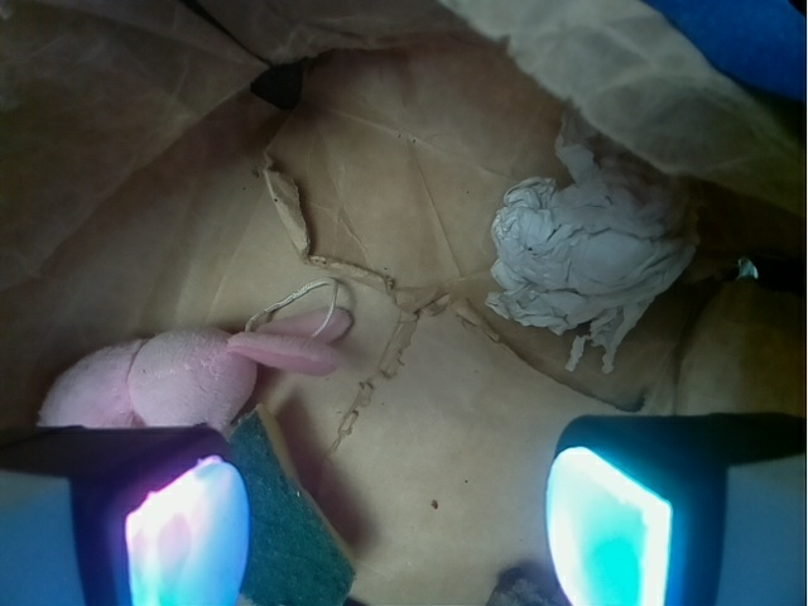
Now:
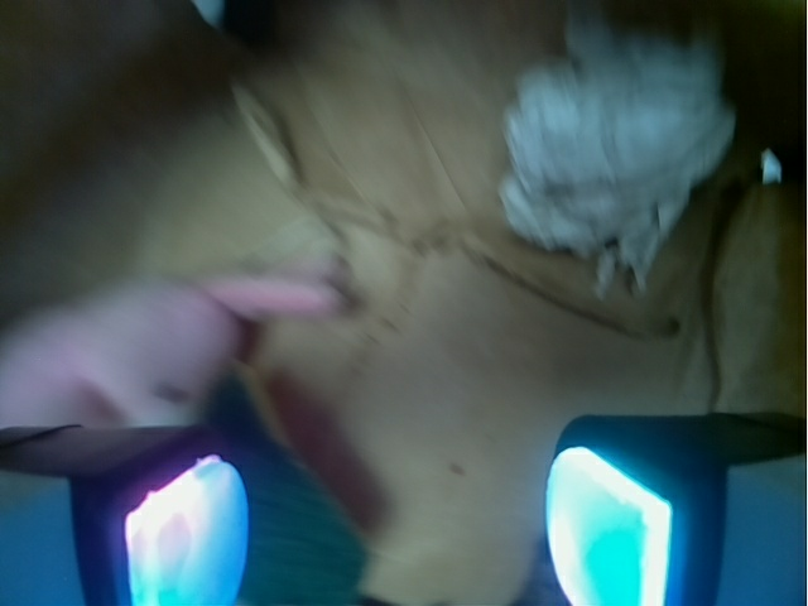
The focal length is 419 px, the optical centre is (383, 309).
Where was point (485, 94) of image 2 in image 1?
[489, 172]
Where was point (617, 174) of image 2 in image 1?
[584, 288]
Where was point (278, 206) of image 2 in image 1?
[296, 262]
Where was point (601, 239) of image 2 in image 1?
[572, 322]
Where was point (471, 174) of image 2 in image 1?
[469, 247]
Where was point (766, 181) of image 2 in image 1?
[742, 279]
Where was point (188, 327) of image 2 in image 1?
[213, 377]
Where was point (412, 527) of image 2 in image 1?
[391, 547]
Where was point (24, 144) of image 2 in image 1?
[80, 217]
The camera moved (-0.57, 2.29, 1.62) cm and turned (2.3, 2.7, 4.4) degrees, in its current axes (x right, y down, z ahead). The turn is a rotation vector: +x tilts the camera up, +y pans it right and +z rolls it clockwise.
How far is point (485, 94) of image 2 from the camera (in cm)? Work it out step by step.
Same point in image 1: (489, 172)
Lens distortion: small
Without the rotation = (489, 172) rotated by (-2.3, -2.7, -4.4) degrees = (457, 185)
Shift in y = 185 - 94 = 91 px
Pixels from centre = 185 - 309 = -124 px
Depth = (focal length * move down - pixels from centre * move ahead) / shift = (419 * 2.29 - (-124) * 1.62) / 91 = (959.51 - (-200.88)) / 91 = 1160.39 / 91 = 12.8 cm
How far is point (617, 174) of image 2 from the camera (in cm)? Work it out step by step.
Same point in image 1: (584, 288)
Lens distortion: small
Without the rotation = (584, 288) rotated by (-2.3, -2.7, -4.4) degrees = (558, 291)
Shift in y = 291 - 174 = 117 px
Pixels from centre = 291 - 309 = -18 px
Depth = (focal length * move down - pixels from centre * move ahead) / shift = (419 * 2.29 - (-18) * 1.62) / 117 = (959.51 - (-29.16)) / 117 = 988.67 / 117 = 8.5 cm
